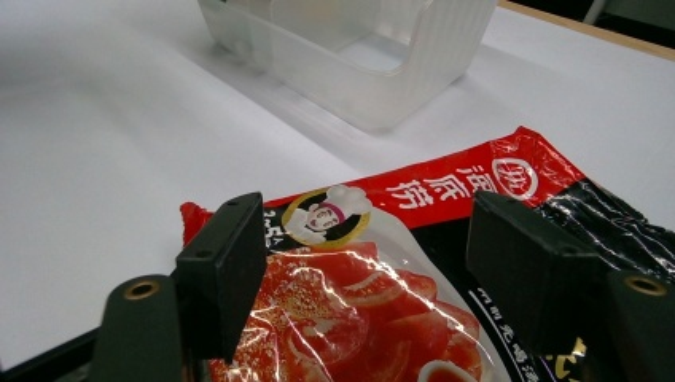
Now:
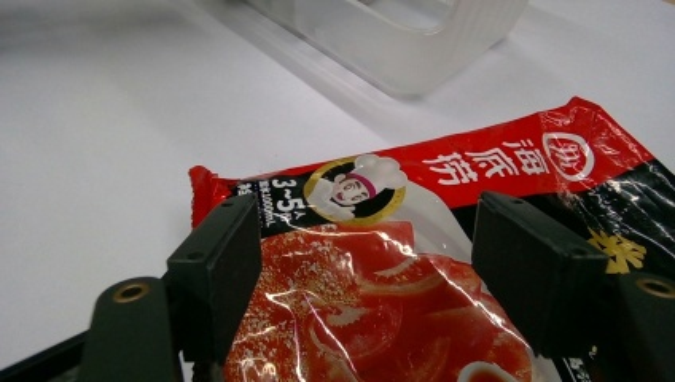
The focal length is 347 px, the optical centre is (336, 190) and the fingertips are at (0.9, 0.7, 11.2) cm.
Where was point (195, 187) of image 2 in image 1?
[185, 221]
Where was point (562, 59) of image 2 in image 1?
[514, 92]
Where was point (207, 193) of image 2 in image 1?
[197, 226]
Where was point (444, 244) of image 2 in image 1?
[404, 260]
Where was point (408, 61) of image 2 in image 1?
[374, 100]
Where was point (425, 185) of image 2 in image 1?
[387, 210]
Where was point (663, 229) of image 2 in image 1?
[595, 238]
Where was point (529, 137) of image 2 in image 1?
[480, 163]
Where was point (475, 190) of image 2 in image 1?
[431, 212]
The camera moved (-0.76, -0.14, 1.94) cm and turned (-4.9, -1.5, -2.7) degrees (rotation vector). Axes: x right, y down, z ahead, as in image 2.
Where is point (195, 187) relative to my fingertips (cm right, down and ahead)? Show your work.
In image 1: (185, 221)
Lens distortion: small
Without the rotation = (185, 221) rotated by (4.9, 1.5, 2.7) degrees = (196, 184)
Parallax in y = 184 - 187 = -3 px, too small to triangulate
Estimated depth: about 13.4 cm
Right of the camera = (x - centre x) * depth / focal length = (195 - 336) * 13.4 / 347 = -5.4 cm
Down from the camera = (y - centre y) * depth / focal length = (187 - 190) * 13.4 / 347 = -0.1 cm
From the fingertips = (right, down, depth) - fingertips = (-5.4, -0.1, 13.4) - (0.9, 0.7, 11.2) = (-6.3, -0.8, 2.2) cm
Would the fingertips close on that exact spot? no
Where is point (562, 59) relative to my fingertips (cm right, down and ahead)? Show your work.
In image 1: (514, 92)
Lens distortion: small
Without the rotation = (514, 92) rotated by (4.9, 1.5, 2.7) degrees = (536, 67)
Parallax in x = 536 - 562 = -26 px
Pixels from centre = 536 - 336 = 200 px
Depth = (focal length * move right - pixels from centre * move ahead) / parallax = (347 * (-0.76) - 200 * 1.94) / (-26) = (-263.72 - 388) / (-26) = -651.72 / (-26) = 25.1 cm
Right of the camera: about 16.5 cm
Down from the camera: about -9.6 cm
From the fingertips = (right, down, depth) - fingertips = (16.5, -9.6, 25.1) - (0.9, 0.7, 11.2) = (15.6, -10.3, 13.9) cm
Would the fingertips close on that exact spot? no
